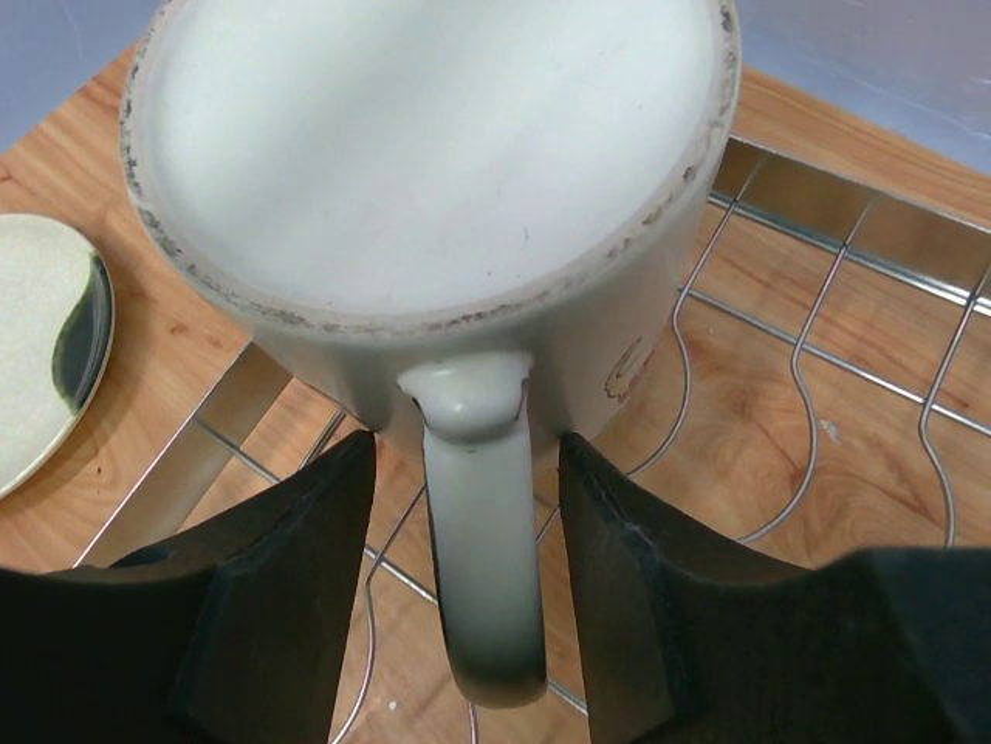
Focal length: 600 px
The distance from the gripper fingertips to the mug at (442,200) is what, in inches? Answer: 2.9 in
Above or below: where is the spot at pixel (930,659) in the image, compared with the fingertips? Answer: Below
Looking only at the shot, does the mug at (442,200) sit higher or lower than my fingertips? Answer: Higher
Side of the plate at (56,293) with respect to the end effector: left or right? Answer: Left
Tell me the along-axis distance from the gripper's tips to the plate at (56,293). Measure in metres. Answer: 0.132 m
